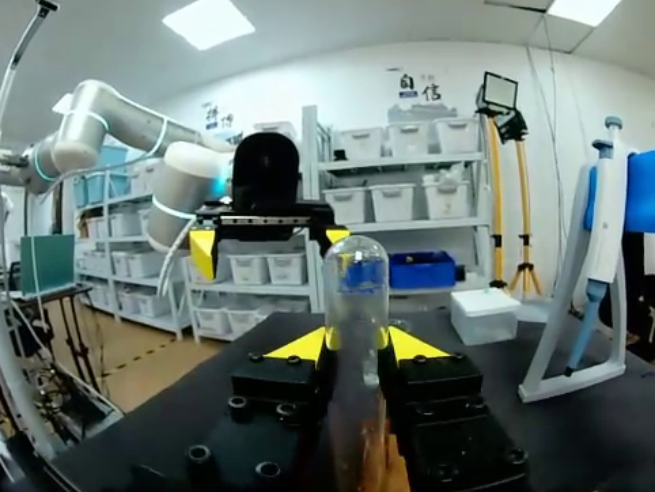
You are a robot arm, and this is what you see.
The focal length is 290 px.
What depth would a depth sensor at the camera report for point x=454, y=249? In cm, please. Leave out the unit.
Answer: 217
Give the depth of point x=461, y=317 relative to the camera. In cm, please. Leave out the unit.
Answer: 45
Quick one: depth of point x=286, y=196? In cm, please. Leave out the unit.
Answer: 29
